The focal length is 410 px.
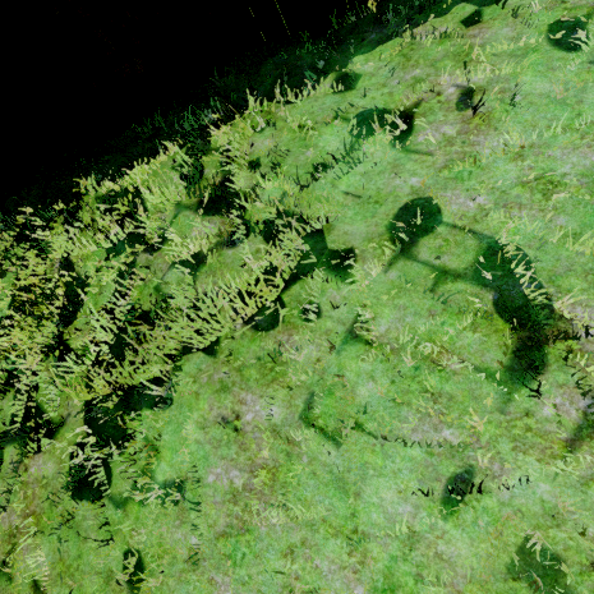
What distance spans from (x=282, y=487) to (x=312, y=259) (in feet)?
4.44

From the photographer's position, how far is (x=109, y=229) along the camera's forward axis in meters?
3.56

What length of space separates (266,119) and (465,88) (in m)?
1.48

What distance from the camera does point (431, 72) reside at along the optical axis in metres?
2.96

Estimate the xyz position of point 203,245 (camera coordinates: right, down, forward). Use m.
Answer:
(-0.72, -0.39, 3.06)

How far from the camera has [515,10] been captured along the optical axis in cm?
289

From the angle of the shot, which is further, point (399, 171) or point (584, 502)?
point (399, 171)

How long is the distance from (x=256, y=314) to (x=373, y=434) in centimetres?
105

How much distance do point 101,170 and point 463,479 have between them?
4.06 meters

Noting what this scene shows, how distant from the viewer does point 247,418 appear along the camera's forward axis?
2482 mm

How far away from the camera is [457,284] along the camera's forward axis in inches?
92.1

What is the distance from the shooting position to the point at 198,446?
99.4 inches

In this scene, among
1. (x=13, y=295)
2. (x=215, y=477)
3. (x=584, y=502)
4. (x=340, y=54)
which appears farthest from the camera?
(x=13, y=295)

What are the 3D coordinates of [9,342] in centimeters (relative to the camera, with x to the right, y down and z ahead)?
(-250, 40, 338)

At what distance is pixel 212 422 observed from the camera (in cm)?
255

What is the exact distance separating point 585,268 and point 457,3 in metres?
2.29

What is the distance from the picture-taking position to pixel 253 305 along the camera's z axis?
8.91 ft

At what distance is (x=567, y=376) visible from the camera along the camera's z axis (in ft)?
6.59

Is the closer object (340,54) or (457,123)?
(457,123)

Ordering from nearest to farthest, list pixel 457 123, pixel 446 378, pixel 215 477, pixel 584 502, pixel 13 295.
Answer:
pixel 584 502, pixel 446 378, pixel 215 477, pixel 457 123, pixel 13 295

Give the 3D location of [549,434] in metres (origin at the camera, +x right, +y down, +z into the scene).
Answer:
(1.13, 0.62, 1.95)

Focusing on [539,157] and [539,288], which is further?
[539,157]

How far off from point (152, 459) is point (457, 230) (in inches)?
92.4
